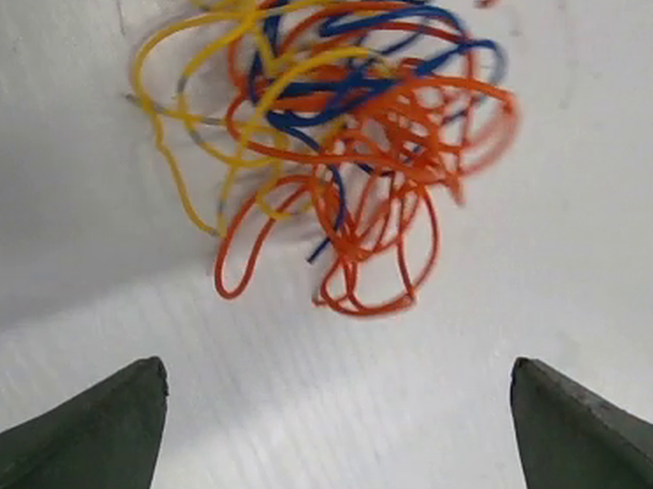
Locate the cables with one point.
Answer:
(331, 90)

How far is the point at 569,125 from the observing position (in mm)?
209

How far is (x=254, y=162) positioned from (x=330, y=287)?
1.69 inches

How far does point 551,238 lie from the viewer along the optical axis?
0.726 feet

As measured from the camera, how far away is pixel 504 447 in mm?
248

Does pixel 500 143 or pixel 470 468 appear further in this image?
pixel 470 468

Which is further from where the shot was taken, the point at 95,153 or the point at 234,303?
the point at 234,303

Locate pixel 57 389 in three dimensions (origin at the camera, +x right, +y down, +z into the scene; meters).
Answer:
(-0.068, 0.037, 0.174)

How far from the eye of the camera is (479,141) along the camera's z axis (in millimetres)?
198

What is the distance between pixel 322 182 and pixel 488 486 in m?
0.142

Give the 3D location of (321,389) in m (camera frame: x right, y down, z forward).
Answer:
(-0.002, 0.044, 0.206)

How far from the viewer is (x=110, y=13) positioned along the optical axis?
0.150 metres

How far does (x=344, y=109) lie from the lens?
16.7 centimetres

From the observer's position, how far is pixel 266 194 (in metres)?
0.178

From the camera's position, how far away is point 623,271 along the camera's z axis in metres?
0.240

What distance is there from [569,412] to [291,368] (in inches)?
4.01

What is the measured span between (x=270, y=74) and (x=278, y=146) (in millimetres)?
18

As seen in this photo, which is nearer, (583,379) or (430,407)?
(430,407)
